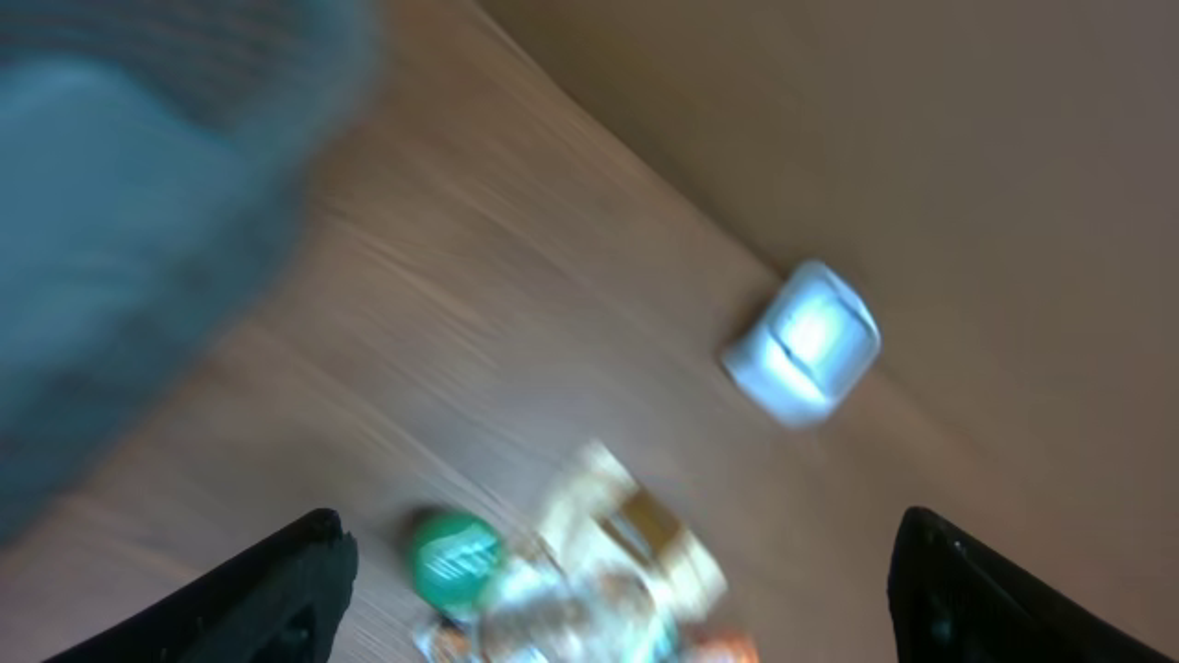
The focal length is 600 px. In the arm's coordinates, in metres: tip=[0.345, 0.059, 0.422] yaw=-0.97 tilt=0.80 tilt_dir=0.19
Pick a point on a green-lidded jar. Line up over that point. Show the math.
Green-lidded jar: pixel (455, 544)
Where the gripper would land: (386, 501)
Offset right in the image ≈ 0.043 m
Offset up in the image ≈ -0.027 m
Image right, in the arm's axes = (cos(yaw), sin(yaw)) = (cos(-0.97), sin(-0.97)) = (0.565, -0.825)
Image up, in the arm's axes = (-sin(yaw), cos(yaw)) = (0.825, 0.565)
Move = offset right × image right + offset up × image up = 0.043 × (0.565, -0.825) + (-0.027) × (0.825, 0.565) = (0.002, -0.051) m
Goal = tip + move = (0.345, 0.059) + (0.002, -0.051) = (0.347, 0.008) m
Distance to move = √(0.002² + (-0.051)²) = 0.051 m
Lined up before the move (within 0.02 m)? 0.051 ≥ 0.02, so no
